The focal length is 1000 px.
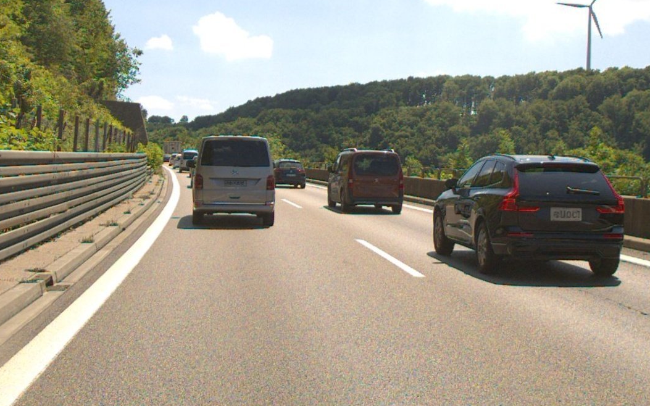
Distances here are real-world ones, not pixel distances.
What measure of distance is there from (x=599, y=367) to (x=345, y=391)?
7.68ft

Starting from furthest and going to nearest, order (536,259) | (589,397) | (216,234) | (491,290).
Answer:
1. (216,234)
2. (536,259)
3. (491,290)
4. (589,397)

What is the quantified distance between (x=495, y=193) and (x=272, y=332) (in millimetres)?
5045

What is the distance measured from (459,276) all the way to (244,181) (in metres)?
9.12

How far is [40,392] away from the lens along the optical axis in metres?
6.37

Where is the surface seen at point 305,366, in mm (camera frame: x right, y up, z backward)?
(-146, -1134, -7325)

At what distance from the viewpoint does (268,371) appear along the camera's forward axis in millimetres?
7238

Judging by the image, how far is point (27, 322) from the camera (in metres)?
9.11

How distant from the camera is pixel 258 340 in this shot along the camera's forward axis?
8.40m

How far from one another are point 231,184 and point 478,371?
572 inches

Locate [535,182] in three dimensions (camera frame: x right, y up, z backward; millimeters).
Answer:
(2721, 258, -13063)

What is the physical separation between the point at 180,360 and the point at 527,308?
4.47 meters

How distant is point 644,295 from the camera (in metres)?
12.1

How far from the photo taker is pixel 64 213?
16777 mm

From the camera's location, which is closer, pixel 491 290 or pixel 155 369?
pixel 155 369

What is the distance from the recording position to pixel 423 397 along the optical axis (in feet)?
21.6

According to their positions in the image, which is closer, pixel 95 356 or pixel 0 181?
pixel 95 356

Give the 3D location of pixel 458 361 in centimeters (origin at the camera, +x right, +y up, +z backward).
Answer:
(104, -117, -787)

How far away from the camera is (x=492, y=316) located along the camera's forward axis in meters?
10.0

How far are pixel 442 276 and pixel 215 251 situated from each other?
4.46m

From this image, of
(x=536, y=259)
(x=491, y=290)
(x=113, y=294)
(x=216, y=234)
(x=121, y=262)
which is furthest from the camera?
(x=216, y=234)

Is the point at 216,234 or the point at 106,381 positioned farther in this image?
the point at 216,234

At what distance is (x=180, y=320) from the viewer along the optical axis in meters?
9.44
